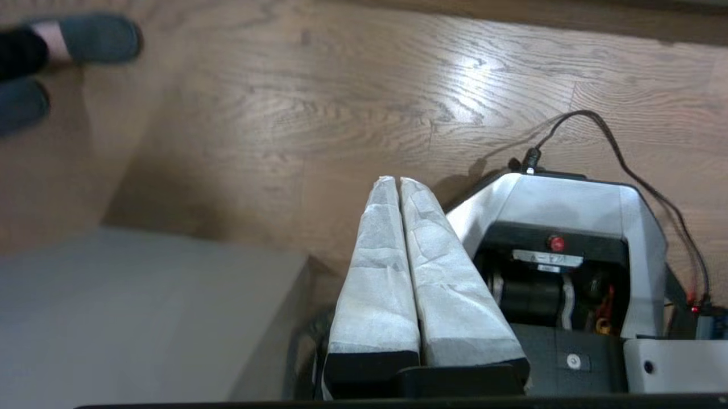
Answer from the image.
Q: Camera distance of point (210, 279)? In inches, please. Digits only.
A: 29.9
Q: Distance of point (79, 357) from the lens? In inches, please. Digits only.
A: 19.9
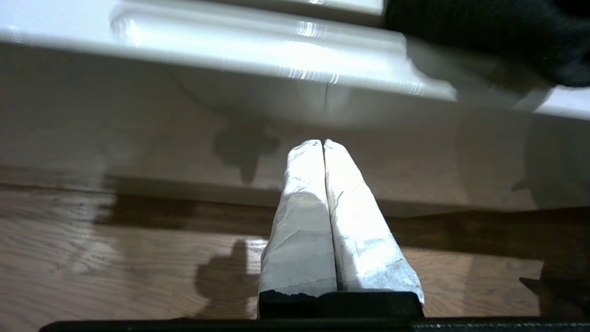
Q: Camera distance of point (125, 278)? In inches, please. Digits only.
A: 23.6
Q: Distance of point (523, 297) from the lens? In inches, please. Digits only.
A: 27.0
